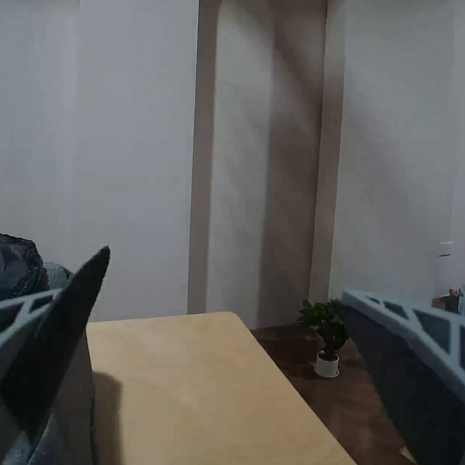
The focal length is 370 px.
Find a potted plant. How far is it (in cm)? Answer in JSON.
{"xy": [321, 317], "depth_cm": 173.1}
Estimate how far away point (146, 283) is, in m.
1.638
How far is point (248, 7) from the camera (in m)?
1.827
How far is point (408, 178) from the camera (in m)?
2.057
